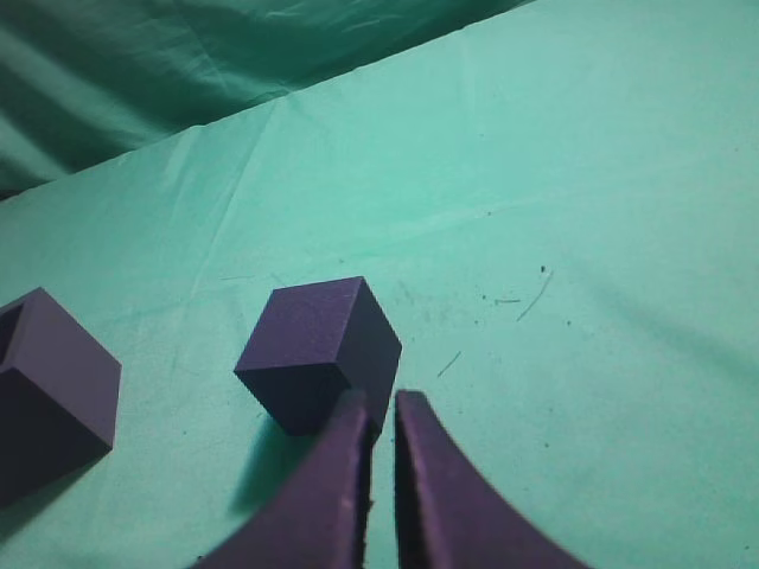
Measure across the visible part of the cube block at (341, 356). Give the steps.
Actual size ≈ 8.2 cm
Edge pixels: (241, 355), (399, 357)
Size in the image = sqrt((399 - 241)^2 + (357 - 355)^2) = 158 px
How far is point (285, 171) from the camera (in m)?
0.541
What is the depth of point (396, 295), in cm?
34.8
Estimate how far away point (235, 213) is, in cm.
52.1
